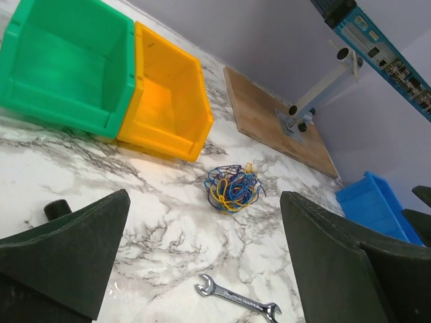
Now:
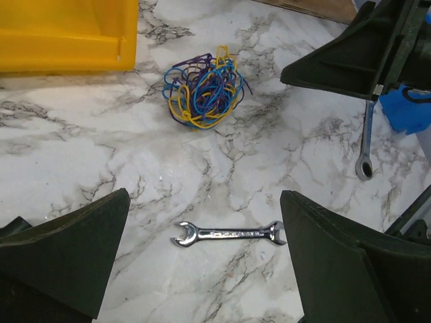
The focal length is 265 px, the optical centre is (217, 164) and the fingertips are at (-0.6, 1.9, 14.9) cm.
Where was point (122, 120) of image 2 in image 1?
[178, 191]
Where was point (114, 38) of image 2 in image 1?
[191, 142]
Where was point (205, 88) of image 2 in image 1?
[236, 184]
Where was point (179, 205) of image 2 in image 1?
[204, 262]
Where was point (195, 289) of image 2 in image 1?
out of view
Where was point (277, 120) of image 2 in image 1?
[277, 226]
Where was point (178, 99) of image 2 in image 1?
[217, 188]
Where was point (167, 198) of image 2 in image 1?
[197, 254]
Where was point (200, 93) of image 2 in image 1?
[233, 186]
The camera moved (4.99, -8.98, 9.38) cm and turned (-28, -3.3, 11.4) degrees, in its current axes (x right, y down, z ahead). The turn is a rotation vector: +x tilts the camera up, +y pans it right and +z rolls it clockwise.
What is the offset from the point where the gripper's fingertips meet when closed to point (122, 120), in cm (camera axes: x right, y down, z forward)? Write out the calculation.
Match in image 1: (178, 191)
Lens distortion: small
With the camera's turn undone = (178, 191) rotated by (28, 3.3, -11.4) degrees = (184, 64)
Shift in x = 184 − 122 = 62 px
Pixels from centre = 184 − 217 = -33 px
Depth = (focal length × move right − pixels from centre × move ahead) ÷ shift = (265 × 4.99 − (-33) × 9.38) ÷ 62 = (1322.35 − (-309.54)) ÷ 62 = 1631.89 ÷ 62 = 26.3 cm
Right of the camera = (x − centre x) × depth ÷ focal length = (122 − 217) × 26.3 ÷ 265 = -9.4 cm
Down from the camera = (y − centre y) × depth ÷ focal length = (120 − 164) × 26.3 ÷ 265 = -4.4 cm
From the fingertips = (right, down, depth) − fingertips = (-9.4, -4.4, 26.3) − (-0.6, 1.9, 14.9) = (-8.8, -6.3, 11.4) cm
Between the fingers? no
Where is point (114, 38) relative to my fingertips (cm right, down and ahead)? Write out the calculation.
Match in image 1: (191, 142)
Lens distortion: small
With the camera's turn undone = (191, 142) rotated by (28, 3.3, -11.4) degrees = (184, 1)
Shift in x = 184 − 114 = 70 px
Pixels from centre = 184 − 217 = -33 px
Depth = (focal length × move right − pixels from centre × move ahead) ÷ shift = (265 × 4.99 − (-33) × 9.38) ÷ 70 = (1322.35 − (-309.54)) ÷ 70 = 1631.89 ÷ 70 = 23.3 cm
Right of the camera = (x − centre x) × depth ÷ focal length = (114 − 217) × 23.3 ÷ 265 = -9.1 cm
Down from the camera = (y − centre y) × depth ÷ focal length = (38 − 164) × 23.3 ÷ 265 = -11.1 cm
From the fingertips = (right, down, depth) − fingertips = (-9.1, -11.1, 23.3) − (-0.6, 1.9, 14.9) = (-8.5, -13.0, 8.4) cm
Between the fingers? no
